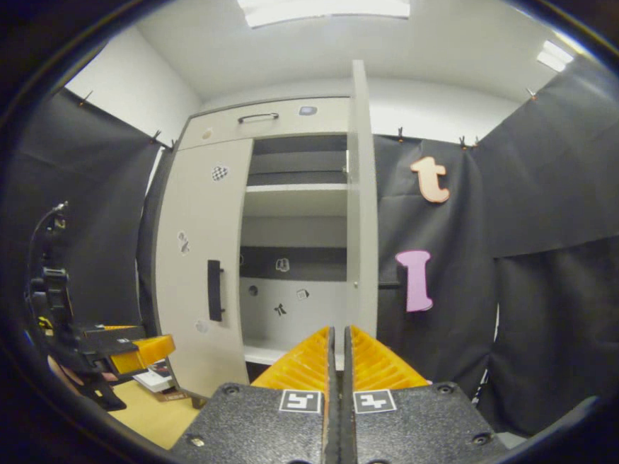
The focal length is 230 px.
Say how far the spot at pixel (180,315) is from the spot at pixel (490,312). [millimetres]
About 1229 mm, straight-line.
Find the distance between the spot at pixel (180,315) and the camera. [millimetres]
Approximately 457 mm.
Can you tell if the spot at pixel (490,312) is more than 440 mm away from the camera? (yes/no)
Yes
